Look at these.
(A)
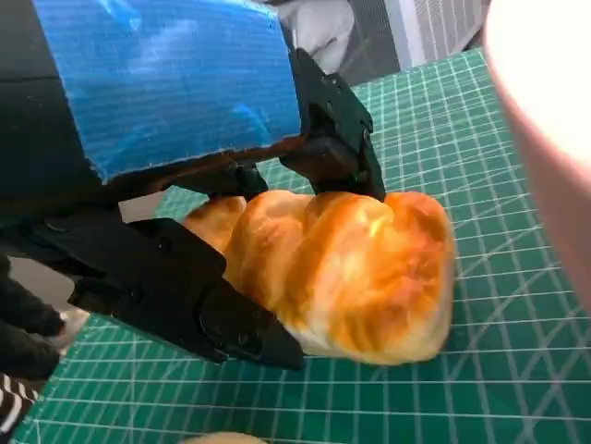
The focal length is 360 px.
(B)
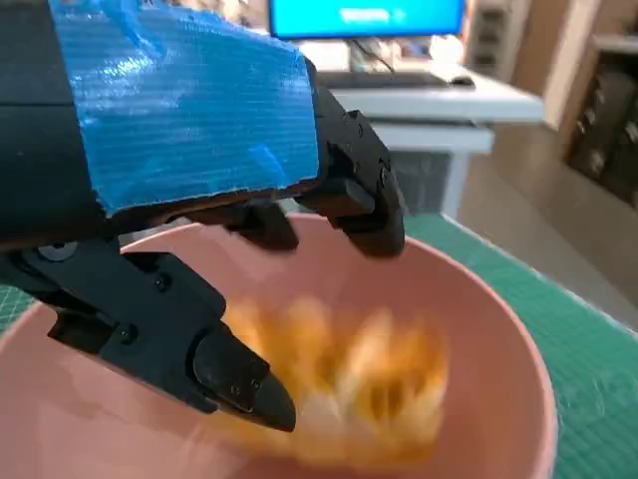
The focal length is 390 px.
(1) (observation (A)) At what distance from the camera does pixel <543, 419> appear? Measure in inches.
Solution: 3.7 inches.
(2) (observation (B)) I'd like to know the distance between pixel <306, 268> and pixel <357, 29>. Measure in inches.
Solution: 38.3 inches.
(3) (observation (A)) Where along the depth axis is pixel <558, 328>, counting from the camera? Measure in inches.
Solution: 4.3 inches.
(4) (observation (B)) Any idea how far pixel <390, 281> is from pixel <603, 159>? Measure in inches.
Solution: 116.2 inches.
